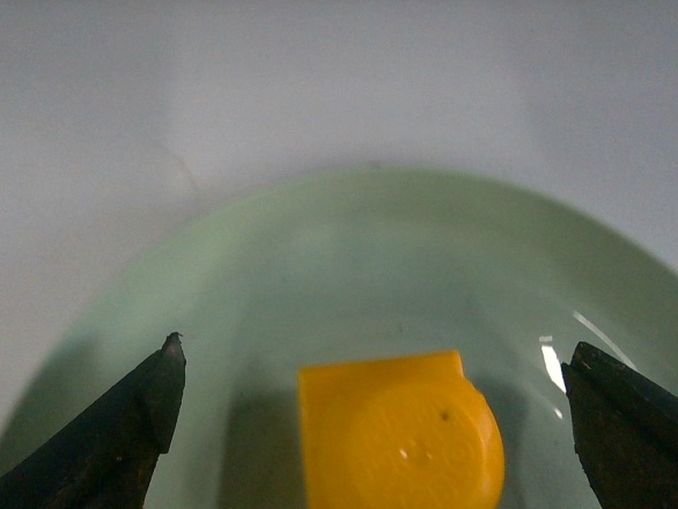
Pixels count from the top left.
The gap between the jaw tips and the orange-yellow block is about 0.9 inches.
The gripper's remaining advance to be level with the pale green plate is 1.5 inches.
